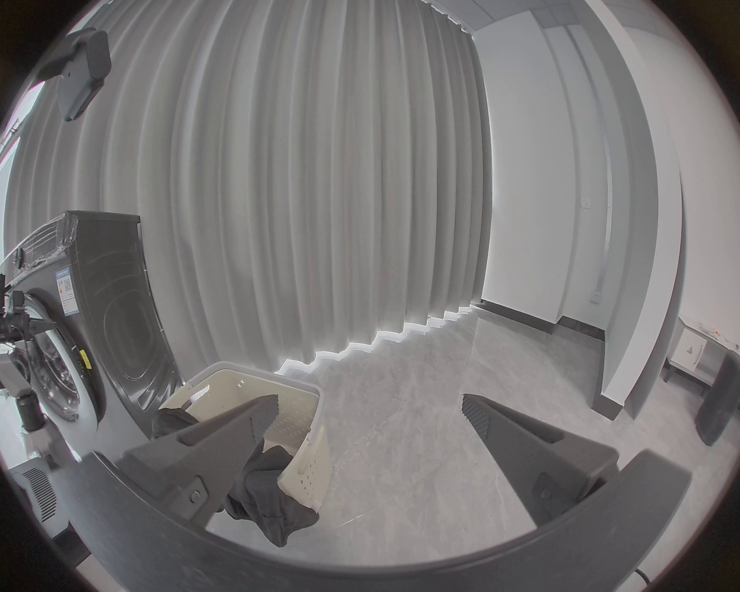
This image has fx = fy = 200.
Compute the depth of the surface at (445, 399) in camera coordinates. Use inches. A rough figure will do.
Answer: 31in
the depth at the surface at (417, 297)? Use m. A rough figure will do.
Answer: 1.33m
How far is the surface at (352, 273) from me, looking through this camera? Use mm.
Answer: 1059mm
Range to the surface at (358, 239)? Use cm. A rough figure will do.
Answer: 101cm
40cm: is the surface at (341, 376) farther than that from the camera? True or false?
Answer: True
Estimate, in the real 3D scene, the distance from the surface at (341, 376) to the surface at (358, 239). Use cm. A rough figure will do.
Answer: 70cm
